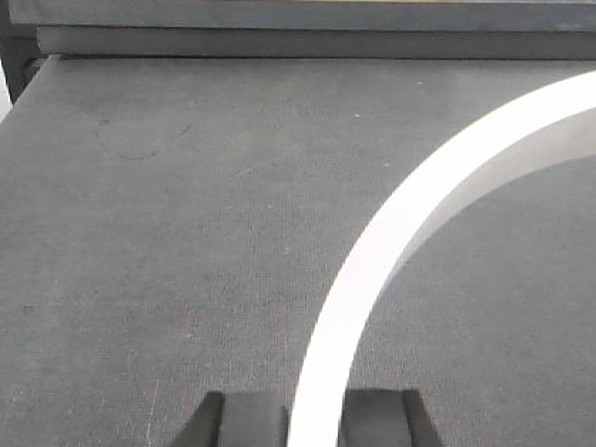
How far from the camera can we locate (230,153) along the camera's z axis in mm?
748

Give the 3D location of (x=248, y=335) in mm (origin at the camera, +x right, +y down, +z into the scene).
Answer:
(-36, 82, 514)

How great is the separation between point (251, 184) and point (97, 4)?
1.269 ft

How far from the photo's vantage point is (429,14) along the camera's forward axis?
928mm

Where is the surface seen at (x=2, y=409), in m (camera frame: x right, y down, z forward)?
(-0.191, 0.120, 0.456)

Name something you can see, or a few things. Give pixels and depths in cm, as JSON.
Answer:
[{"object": "white arc-shaped PVC pipe", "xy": [429, 200], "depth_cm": 12.4}]

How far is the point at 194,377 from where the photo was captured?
18.84 inches

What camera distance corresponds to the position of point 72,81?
0.905 meters

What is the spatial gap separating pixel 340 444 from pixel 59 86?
0.883 metres

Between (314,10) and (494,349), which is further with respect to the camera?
(314,10)

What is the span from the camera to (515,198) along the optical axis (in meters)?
0.674

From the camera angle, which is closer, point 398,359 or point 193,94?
point 398,359

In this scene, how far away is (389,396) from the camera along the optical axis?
0.329ft

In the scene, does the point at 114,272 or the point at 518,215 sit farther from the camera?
the point at 518,215

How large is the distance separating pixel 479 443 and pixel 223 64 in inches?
25.69

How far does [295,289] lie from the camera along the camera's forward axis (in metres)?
0.558

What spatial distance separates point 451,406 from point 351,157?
0.344 meters

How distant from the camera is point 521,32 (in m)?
0.945
